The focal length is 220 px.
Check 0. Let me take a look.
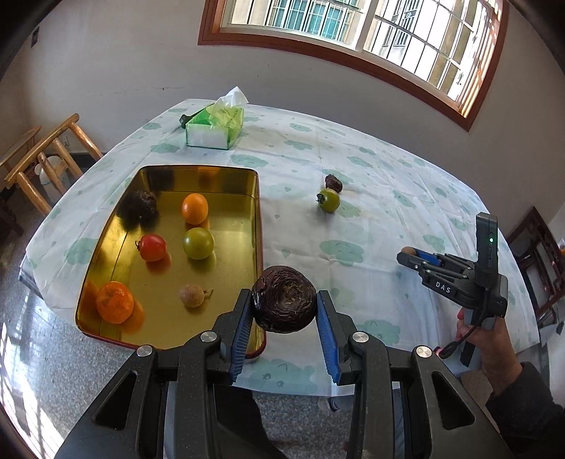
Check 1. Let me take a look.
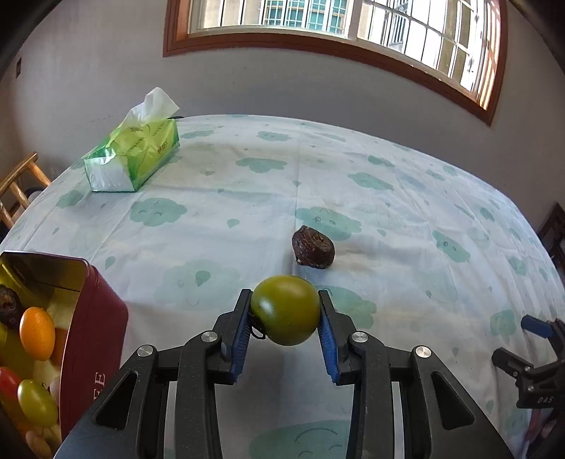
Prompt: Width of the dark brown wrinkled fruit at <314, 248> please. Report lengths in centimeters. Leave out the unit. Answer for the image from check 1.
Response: 3.4

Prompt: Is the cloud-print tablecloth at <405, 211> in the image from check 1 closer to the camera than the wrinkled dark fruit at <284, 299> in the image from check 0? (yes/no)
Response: no

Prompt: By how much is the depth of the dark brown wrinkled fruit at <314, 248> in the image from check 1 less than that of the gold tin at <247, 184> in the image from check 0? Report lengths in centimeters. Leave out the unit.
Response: 14.9

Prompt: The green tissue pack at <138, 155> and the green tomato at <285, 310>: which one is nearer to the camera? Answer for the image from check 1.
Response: green tomato

